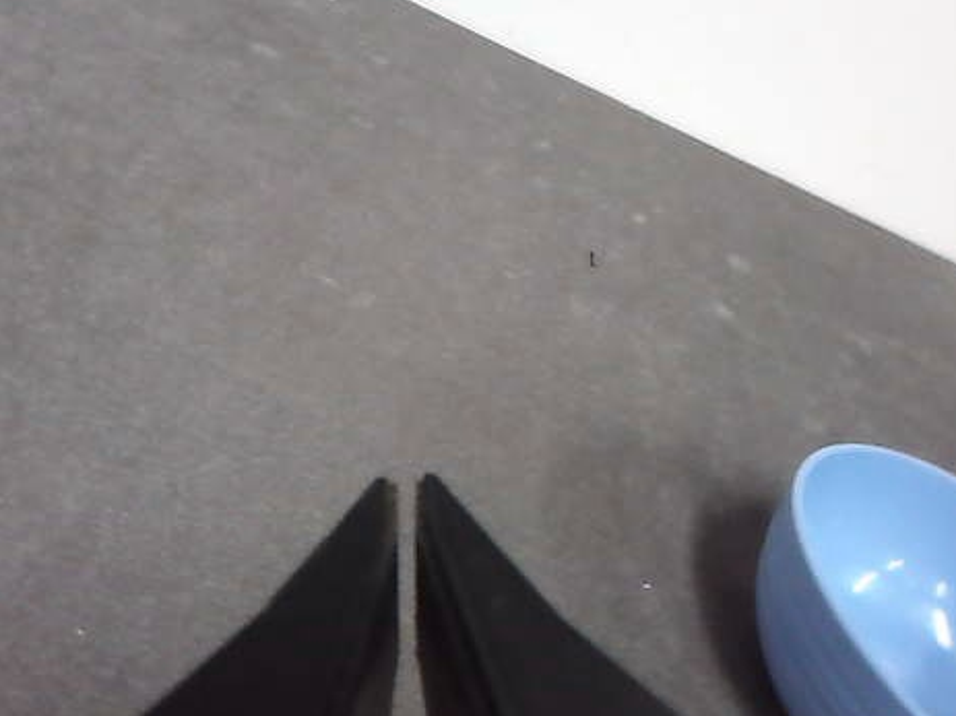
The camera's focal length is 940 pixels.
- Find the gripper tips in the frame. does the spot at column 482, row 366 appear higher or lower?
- Higher
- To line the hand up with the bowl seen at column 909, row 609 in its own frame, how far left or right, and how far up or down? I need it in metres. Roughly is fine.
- Right: 0.17 metres; down: 0.15 metres
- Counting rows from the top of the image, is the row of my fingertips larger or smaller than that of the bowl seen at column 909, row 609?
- Smaller
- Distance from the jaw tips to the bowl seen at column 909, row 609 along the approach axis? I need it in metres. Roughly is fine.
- 0.16 metres
